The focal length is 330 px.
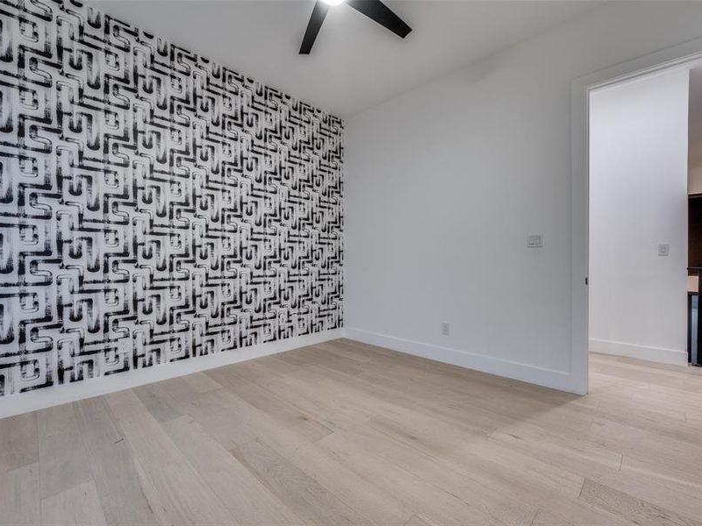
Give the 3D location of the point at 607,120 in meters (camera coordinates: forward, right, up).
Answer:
(3.63, 2.78, 1.55)

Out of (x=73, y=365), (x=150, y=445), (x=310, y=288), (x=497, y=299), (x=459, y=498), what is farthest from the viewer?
(x=310, y=288)

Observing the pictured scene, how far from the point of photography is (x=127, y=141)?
8.00ft

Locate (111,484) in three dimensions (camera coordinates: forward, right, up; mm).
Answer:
(1397, -1039, -960)

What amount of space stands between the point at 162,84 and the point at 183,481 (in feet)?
9.21

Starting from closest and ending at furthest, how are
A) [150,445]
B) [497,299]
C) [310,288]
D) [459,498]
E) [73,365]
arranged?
[459,498], [150,445], [73,365], [497,299], [310,288]

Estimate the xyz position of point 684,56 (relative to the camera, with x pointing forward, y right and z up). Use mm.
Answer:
(2056, 2041, 1266)

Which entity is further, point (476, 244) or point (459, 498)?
point (476, 244)

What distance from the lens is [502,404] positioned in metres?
2.23

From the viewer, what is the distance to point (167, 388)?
246cm

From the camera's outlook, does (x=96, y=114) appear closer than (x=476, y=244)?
Yes

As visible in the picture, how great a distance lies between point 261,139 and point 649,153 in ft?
13.0

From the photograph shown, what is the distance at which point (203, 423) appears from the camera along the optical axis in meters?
1.93

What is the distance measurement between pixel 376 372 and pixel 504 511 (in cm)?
165

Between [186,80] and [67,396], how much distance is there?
258 centimetres

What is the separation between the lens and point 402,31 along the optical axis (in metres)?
2.36

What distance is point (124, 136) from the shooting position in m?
2.42

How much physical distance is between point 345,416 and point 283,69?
3.02m

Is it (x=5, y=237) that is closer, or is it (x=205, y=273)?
(x=5, y=237)

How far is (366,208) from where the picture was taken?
3.94 metres

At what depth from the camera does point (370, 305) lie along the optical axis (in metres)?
3.88

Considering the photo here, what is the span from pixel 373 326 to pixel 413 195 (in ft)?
5.10

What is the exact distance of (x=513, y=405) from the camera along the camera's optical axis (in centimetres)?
222
